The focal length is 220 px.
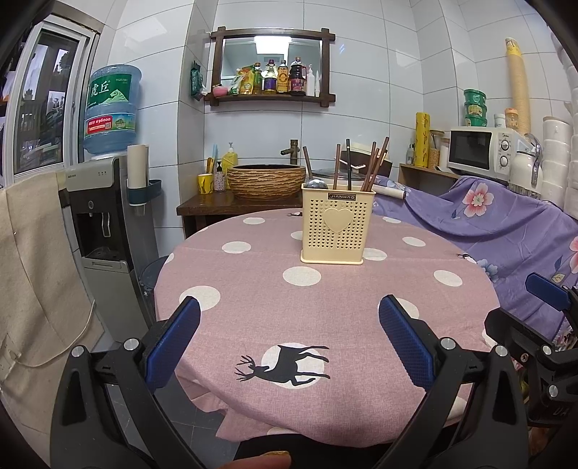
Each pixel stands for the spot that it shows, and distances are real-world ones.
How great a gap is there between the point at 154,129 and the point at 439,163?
60.81 inches

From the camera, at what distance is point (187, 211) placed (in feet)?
2.912

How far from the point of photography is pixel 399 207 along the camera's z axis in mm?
895

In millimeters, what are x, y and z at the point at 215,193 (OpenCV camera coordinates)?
(-402, -217, 1157)

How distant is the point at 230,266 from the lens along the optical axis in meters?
0.437

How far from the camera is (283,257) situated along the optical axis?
47.9cm

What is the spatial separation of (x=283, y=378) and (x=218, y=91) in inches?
52.07

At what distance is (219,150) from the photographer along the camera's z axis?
1.241 meters

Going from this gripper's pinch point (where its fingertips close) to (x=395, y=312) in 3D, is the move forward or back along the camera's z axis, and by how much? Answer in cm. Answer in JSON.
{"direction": "back", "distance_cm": 4.1}

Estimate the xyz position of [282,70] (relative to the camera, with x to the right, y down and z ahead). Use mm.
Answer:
(-38, -930, 1025)

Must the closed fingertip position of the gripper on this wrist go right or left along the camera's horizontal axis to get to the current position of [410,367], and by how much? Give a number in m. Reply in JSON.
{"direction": "right", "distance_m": 0.050}

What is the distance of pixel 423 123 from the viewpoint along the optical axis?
108.5 cm

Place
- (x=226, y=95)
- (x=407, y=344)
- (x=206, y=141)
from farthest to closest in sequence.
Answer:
1. (x=206, y=141)
2. (x=226, y=95)
3. (x=407, y=344)

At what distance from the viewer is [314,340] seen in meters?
0.261

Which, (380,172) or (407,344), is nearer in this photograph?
(407,344)

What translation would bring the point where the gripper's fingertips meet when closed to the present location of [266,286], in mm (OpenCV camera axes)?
(-39, 59, 245)

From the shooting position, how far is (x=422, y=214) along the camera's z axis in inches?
32.92

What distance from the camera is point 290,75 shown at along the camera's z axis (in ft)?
3.391

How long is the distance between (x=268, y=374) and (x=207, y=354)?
7.9cm

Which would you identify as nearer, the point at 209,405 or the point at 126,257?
the point at 209,405

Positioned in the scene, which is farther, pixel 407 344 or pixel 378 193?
pixel 378 193

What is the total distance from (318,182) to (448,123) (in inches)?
49.48

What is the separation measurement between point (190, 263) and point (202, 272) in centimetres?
5.3

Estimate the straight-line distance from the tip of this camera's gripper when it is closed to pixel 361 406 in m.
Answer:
0.161

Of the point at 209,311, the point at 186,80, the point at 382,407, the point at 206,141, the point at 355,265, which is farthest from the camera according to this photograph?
the point at 206,141

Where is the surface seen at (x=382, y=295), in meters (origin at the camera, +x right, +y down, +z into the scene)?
(0.161, 0.108, 0.349)

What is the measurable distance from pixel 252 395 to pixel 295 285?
8.68 inches
